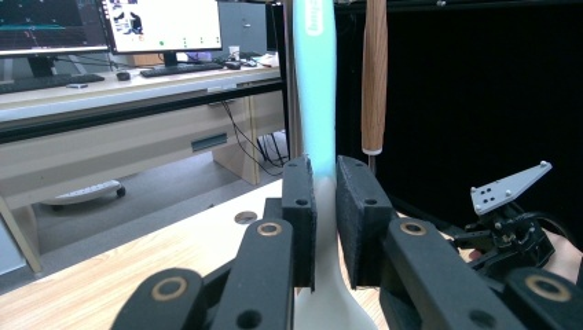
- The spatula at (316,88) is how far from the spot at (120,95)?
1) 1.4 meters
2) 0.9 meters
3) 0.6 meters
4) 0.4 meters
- 1)
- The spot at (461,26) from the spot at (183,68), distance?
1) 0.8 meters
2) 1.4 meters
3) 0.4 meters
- 2)
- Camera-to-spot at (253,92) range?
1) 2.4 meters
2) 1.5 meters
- 2)
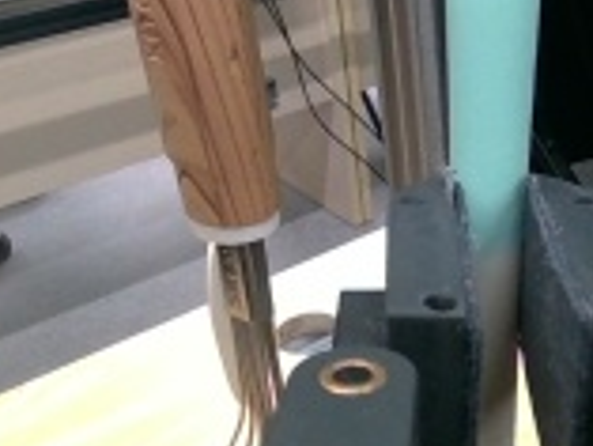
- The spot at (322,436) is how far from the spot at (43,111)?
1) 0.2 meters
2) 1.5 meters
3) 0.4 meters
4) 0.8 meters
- 2)
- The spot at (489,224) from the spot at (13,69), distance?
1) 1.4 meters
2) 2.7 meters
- 1)
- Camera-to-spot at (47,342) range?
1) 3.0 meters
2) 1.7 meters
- 2)
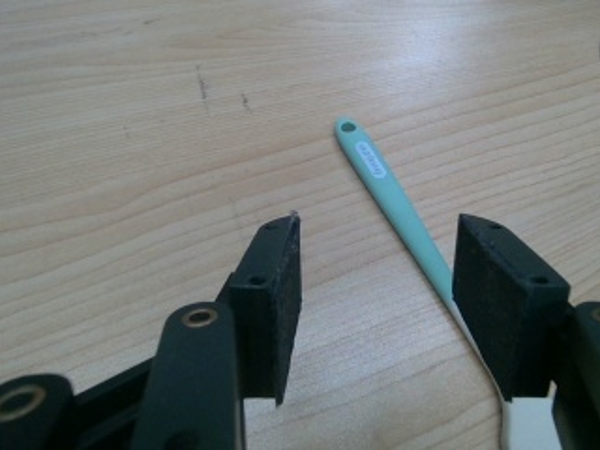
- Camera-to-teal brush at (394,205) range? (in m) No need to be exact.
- 0.2 meters.
